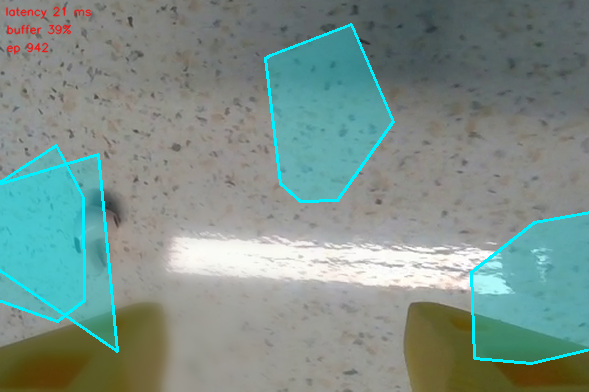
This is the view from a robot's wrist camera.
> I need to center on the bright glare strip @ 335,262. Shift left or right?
right
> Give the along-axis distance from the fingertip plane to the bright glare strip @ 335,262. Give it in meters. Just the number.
0.07
